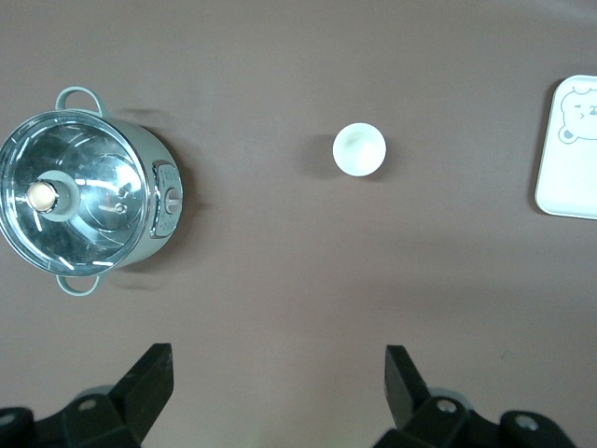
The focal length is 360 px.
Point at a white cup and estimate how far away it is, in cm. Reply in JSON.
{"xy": [359, 145], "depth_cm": 56.1}
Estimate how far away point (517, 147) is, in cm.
59.2
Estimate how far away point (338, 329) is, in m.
0.650
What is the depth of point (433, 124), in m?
0.599
